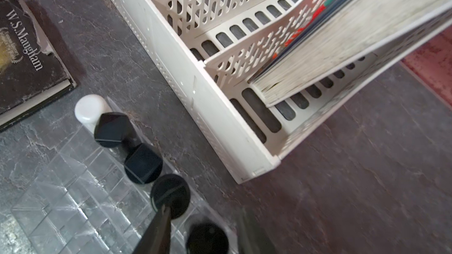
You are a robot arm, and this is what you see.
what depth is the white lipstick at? 12.6 centimetres.
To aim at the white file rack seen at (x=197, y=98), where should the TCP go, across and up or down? Left 0.5 centimetres, up 0.7 centimetres.
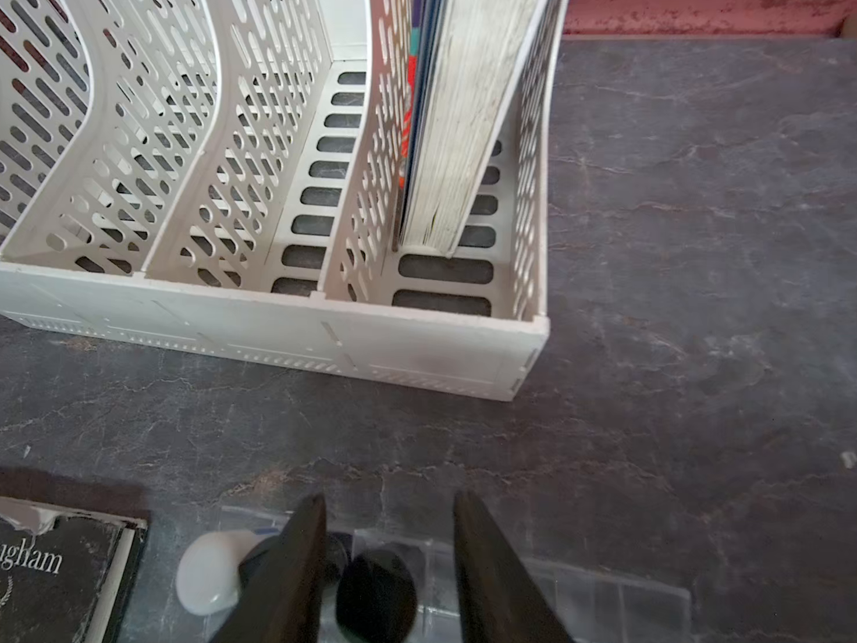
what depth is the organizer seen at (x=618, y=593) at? 16.7 centimetres.
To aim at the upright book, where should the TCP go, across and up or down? Right 3.1 centimetres, up 8.2 centimetres.
